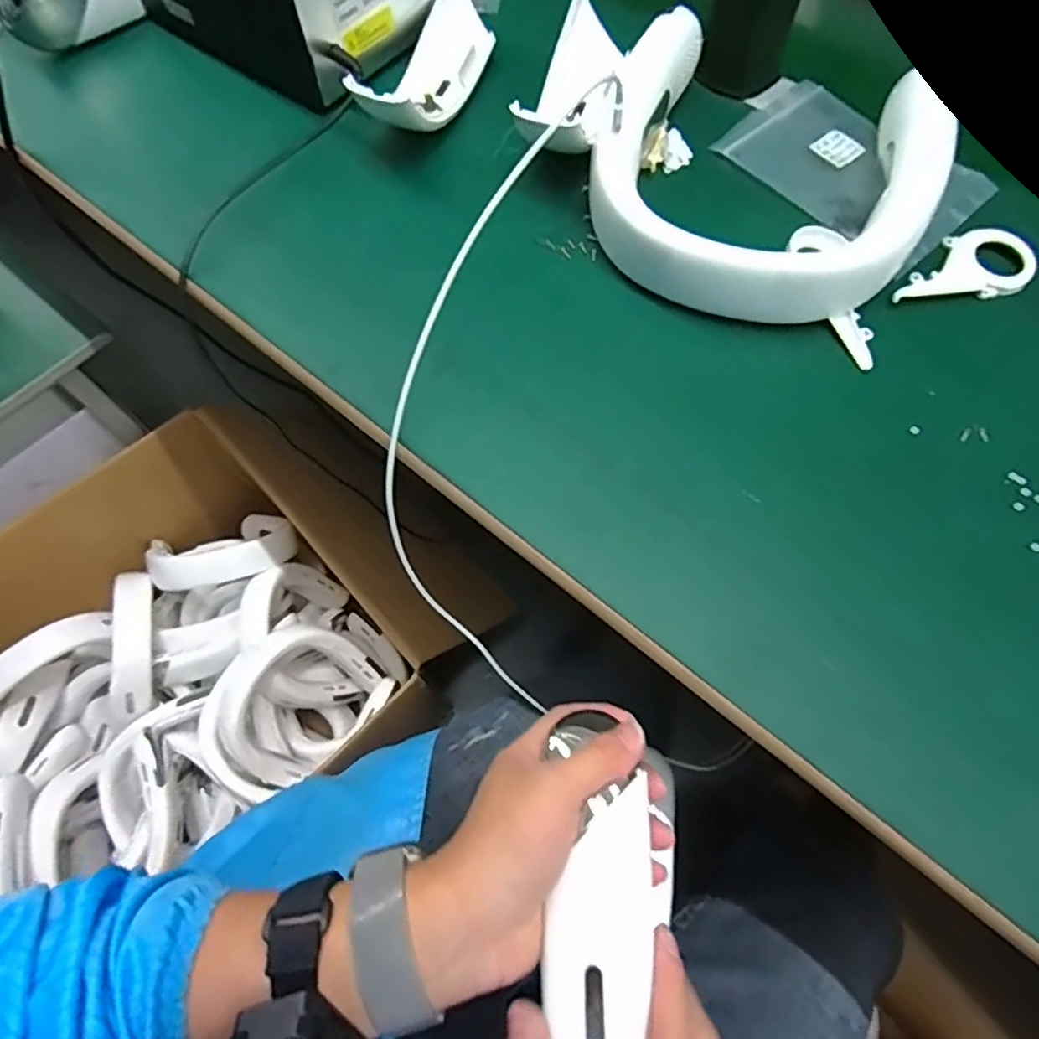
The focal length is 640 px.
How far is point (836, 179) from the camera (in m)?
0.399
